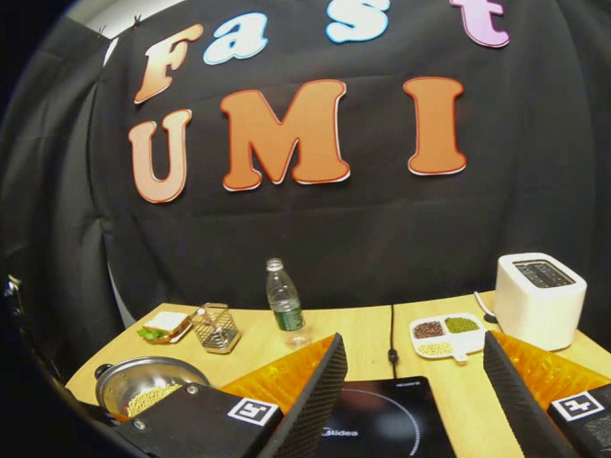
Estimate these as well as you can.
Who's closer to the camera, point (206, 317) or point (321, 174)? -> Point (206, 317).
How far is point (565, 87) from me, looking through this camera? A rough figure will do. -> 51 cm.
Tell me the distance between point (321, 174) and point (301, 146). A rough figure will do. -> 10 cm.
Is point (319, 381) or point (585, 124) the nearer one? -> Point (319, 381).
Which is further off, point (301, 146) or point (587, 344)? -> Point (301, 146).
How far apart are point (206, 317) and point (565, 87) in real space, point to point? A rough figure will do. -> 126 cm.
